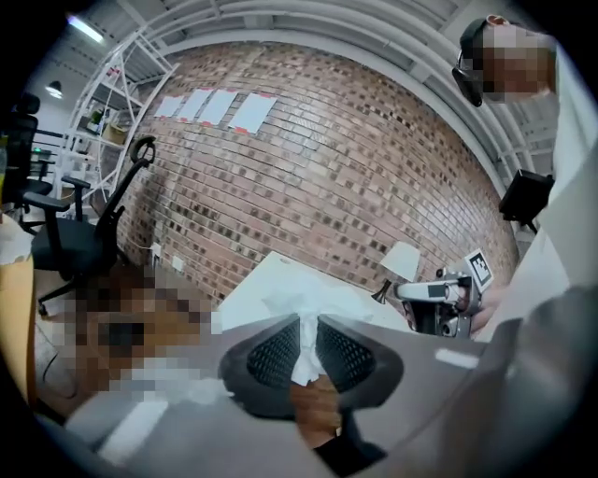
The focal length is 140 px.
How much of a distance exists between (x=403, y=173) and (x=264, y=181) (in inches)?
34.54

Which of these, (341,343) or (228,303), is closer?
(341,343)

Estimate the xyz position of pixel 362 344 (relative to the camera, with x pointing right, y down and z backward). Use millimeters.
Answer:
(29, 50, -58)

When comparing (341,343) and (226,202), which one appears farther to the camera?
(226,202)

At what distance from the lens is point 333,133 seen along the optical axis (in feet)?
2.338

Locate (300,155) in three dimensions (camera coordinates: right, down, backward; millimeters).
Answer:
(-18, -510, -733)

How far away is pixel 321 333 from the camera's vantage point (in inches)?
3.76

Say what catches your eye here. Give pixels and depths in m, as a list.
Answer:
- brick wall [356, 168]: 0.749 m

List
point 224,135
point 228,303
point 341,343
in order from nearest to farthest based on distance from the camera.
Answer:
1. point 341,343
2. point 228,303
3. point 224,135

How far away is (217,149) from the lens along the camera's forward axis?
708mm

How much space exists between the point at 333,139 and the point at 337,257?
0.713 metres

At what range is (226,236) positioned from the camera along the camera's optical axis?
0.793m

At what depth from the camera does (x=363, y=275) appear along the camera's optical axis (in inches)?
33.54

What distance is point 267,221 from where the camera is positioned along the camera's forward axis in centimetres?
78.7

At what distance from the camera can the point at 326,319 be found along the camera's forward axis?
0.313 feet

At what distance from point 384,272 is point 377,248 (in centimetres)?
17.3

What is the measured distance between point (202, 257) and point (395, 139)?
4.940ft

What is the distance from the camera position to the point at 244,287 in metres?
0.366
